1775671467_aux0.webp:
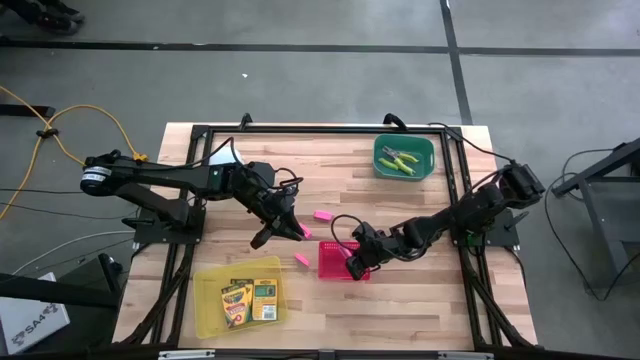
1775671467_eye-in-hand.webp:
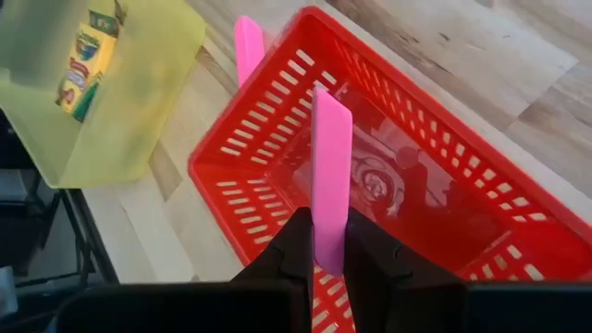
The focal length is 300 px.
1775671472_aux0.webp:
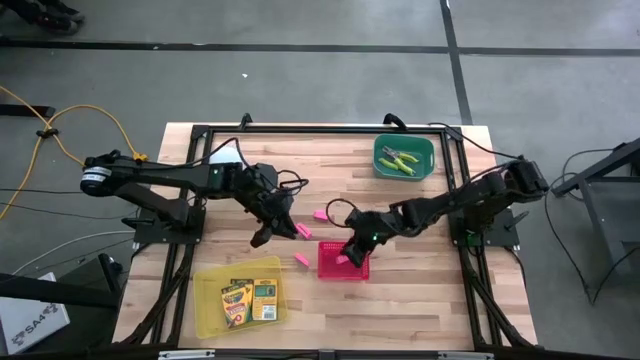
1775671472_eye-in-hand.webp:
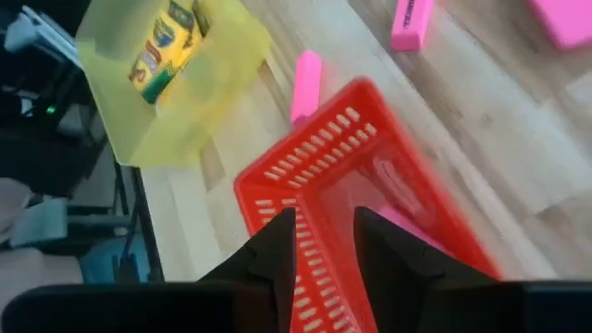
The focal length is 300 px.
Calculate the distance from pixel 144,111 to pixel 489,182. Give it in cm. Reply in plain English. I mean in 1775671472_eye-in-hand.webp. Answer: Pixel 489,182 lies at a distance from pixel 144,111 of about 36.1 cm.
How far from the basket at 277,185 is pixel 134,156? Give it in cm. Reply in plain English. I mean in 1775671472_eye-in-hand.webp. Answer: A string stretched from pixel 134,156 to the basket at 277,185 would measure 14.3 cm.
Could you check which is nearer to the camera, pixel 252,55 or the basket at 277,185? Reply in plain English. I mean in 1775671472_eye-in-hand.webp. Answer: Depth-wise, of pixel 252,55 and the basket at 277,185, the nearer is the basket at 277,185.
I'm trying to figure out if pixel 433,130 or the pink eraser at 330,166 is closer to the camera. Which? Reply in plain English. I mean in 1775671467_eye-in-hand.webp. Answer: Between pixel 433,130 and the pink eraser at 330,166, the one closer to the camera is the pink eraser at 330,166.
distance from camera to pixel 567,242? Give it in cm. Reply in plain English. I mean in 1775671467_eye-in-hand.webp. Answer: The camera sees pixel 567,242 at a depth of 9.6 cm.
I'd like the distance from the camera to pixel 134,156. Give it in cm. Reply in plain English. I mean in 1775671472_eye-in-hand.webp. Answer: Pixel 134,156 lies at roughly 27.0 cm from the camera.
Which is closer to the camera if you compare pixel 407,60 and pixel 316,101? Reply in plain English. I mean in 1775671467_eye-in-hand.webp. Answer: Of pixel 407,60 and pixel 316,101, the lower depth value goes to pixel 316,101.
